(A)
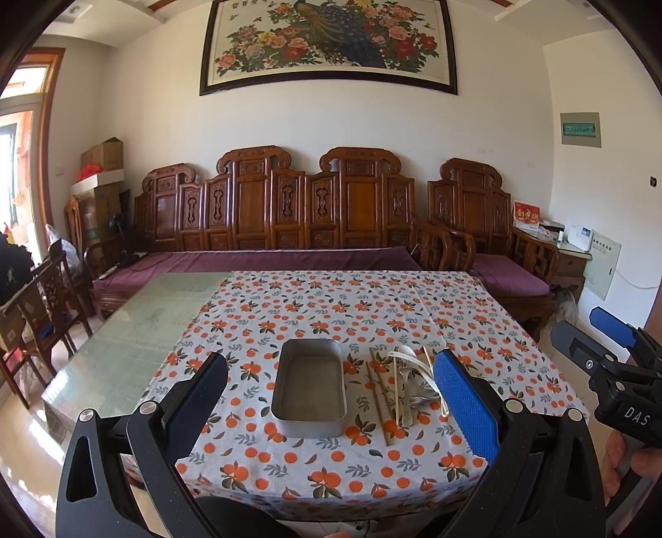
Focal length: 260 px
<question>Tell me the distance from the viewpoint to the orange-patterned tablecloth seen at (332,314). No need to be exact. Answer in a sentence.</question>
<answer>Its depth is about 72 centimeters.</answer>
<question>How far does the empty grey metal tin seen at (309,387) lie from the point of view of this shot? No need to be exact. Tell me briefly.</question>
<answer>Maybe 47 centimeters.</answer>
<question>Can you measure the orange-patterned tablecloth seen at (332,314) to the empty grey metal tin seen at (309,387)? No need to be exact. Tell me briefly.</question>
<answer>About 27 centimeters.</answer>
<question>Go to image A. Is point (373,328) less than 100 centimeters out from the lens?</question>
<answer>yes</answer>
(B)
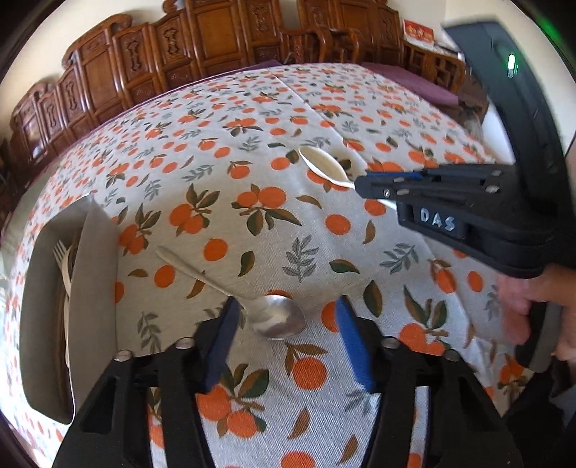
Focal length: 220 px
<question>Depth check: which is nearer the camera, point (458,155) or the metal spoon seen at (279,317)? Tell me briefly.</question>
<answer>Closer: the metal spoon seen at (279,317)</answer>
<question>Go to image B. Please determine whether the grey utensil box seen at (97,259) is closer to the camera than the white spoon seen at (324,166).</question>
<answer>yes</answer>
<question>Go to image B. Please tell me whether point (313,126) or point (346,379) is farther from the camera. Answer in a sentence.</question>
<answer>Point (313,126) is the farther one.</answer>
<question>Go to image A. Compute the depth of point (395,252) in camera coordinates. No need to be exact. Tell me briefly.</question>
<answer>150 centimeters.</answer>
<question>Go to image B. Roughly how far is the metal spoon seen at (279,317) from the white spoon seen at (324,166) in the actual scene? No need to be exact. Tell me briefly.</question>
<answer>Approximately 15 centimeters.</answer>
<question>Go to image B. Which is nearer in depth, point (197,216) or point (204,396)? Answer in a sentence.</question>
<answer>Point (204,396) is closer.</answer>
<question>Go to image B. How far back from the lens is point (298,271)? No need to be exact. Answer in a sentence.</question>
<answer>Its depth is about 16 centimeters.</answer>
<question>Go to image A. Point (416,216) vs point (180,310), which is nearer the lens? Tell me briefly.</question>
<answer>Point (180,310), I think.</answer>
